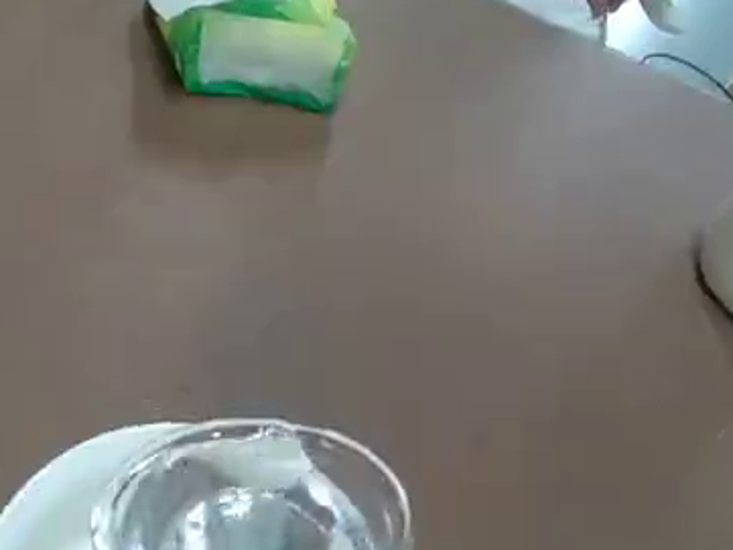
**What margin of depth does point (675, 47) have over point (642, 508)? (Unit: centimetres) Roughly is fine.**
263

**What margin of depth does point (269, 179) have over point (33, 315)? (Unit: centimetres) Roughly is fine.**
12

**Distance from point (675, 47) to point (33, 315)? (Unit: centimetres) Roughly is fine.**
307

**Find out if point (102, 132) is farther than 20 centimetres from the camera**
Yep

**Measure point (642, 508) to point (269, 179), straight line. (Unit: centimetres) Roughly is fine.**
26

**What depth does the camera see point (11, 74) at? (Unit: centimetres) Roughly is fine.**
43

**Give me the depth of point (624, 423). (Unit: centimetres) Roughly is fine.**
41

